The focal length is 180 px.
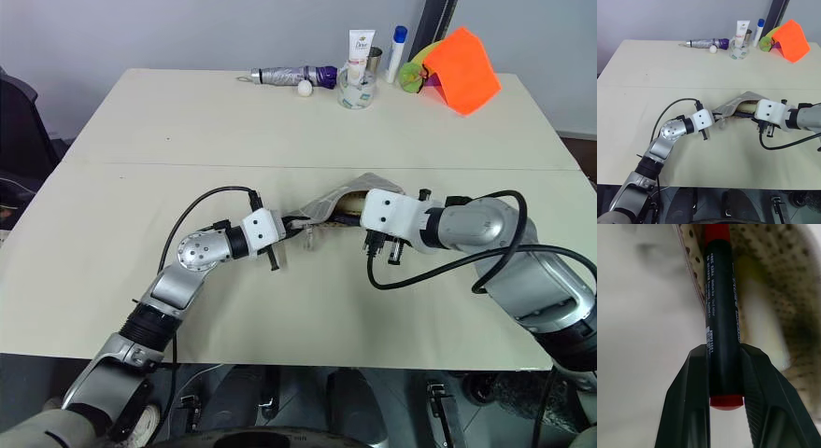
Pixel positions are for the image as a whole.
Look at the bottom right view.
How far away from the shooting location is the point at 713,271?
0.352ft

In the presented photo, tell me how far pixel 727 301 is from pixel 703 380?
0.052 m

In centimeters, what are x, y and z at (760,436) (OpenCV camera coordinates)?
(1.8, 3.5, 6.4)

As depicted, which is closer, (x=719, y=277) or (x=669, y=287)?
(x=719, y=277)

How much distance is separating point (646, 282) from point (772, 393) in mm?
134

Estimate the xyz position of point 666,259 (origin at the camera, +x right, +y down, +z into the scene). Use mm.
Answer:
(-37, -68, 162)

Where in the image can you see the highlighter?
(760, 313)

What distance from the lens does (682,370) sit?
0.242ft

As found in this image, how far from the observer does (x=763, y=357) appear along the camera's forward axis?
0.079 m

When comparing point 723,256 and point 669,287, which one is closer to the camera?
point 723,256

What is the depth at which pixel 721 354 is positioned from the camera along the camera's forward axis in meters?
0.091

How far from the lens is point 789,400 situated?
0.200ft

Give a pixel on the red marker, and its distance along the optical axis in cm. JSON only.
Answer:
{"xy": [722, 313], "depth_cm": 10.0}

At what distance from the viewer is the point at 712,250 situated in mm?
111

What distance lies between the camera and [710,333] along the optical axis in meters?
0.098

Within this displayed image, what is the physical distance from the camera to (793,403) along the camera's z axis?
0.198 feet

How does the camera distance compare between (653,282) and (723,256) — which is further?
(653,282)

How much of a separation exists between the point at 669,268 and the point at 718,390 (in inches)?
4.76

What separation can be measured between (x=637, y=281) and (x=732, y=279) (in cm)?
8.4
